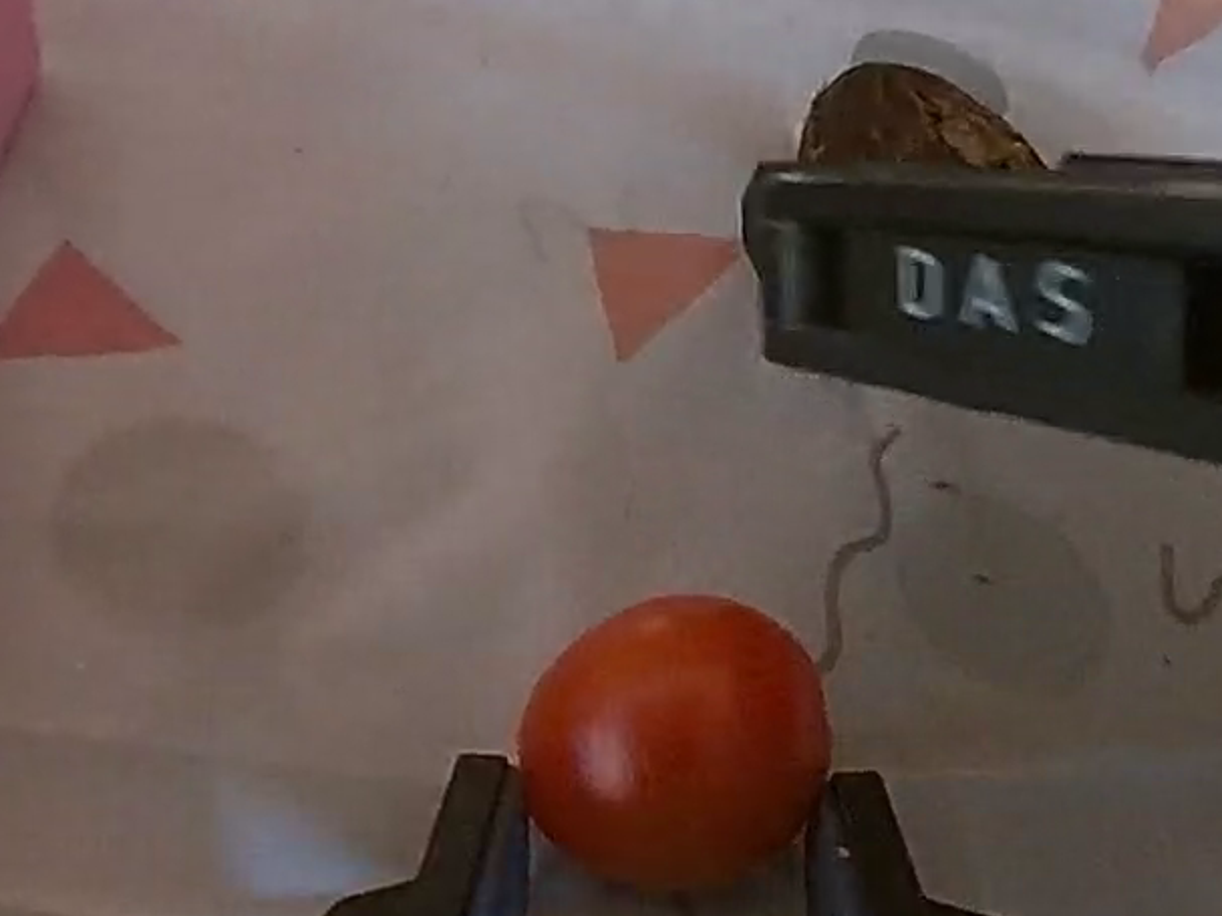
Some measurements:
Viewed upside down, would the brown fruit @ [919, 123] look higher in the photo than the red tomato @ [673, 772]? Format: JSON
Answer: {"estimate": "no"}
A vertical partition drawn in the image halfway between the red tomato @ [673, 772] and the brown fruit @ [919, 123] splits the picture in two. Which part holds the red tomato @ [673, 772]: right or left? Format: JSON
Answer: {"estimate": "left"}
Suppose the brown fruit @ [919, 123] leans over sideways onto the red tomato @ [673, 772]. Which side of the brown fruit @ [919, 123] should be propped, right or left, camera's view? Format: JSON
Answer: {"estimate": "left"}
